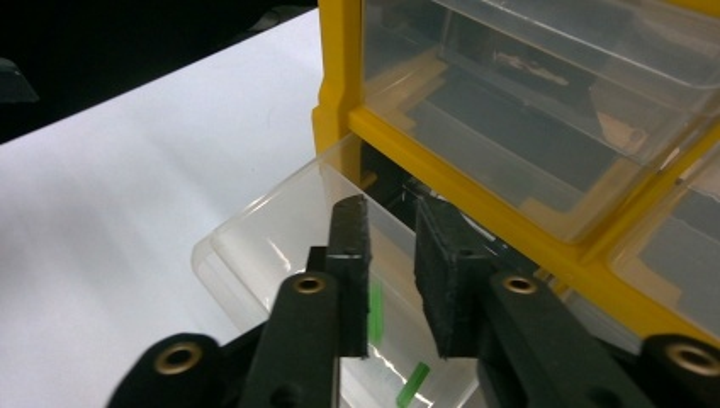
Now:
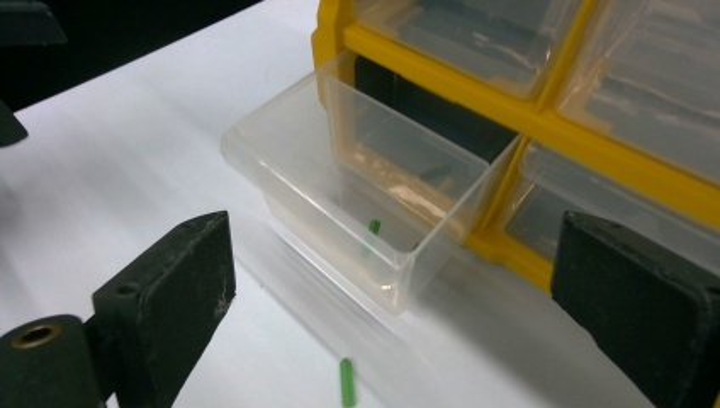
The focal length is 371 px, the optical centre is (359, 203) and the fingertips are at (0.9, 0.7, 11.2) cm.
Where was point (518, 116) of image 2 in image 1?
[557, 261]
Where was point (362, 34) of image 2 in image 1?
[370, 122]
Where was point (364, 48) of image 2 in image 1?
[372, 138]
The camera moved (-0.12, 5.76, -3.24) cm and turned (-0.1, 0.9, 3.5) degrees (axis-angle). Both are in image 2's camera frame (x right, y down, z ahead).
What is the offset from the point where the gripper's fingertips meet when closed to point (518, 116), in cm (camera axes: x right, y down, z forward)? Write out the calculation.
Match in image 1: (557, 261)
Lens distortion: small
Without the rotation = (557, 261) rotated by (0.1, -0.9, -3.5) degrees = (553, 248)
Shift in y = 248 - 116 = 132 px
Pixels from centre = 248 - 203 = 45 px
Depth = (focal length * move down - pixels from centre * move ahead) / shift = (371 * 5.76 - 45 * (-3.24)) / 132 = (2136.96 - (-145.8)) / 132 = 2282.76 / 132 = 17.3 cm
Right of the camera = (x - centre x) * depth / focal length = (518 - 359) * 17.3 / 371 = 7.4 cm
Down from the camera = (y - centre y) * depth / focal length = (116 - 203) * 17.3 / 371 = -4.1 cm
From the fingertips = (right, down, depth) - fingertips = (7.4, -4.1, 17.3) - (0.9, 0.7, 11.2) = (6.5, -4.8, 6.1) cm
Is that point where the fingertips would close? no
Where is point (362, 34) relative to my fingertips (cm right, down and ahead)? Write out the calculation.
Match in image 1: (370, 122)
Lens distortion: small
Without the rotation = (370, 122) rotated by (0.1, -0.9, -3.5) degrees = (359, 121)
Shift in y = 121 - 34 = 87 px
Pixels from centre = 121 - 203 = -82 px
Depth = (focal length * move down - pixels from centre * move ahead) / shift = (371 * 5.76 - (-82) * (-3.24)) / 87 = (2136.96 - 265.68) / 87 = 1871.28 / 87 = 21.5 cm
Right of the camera = (x - centre x) * depth / focal length = (362 - 359) * 21.5 / 371 = 0.2 cm
Down from the camera = (y - centre y) * depth / focal length = (34 - 203) * 21.5 / 371 = -9.8 cm
From the fingertips = (right, down, depth) - fingertips = (0.2, -9.8, 21.5) - (0.9, 0.7, 11.2) = (-0.7, -10.5, 10.3) cm
Is that point where the fingertips would close? no
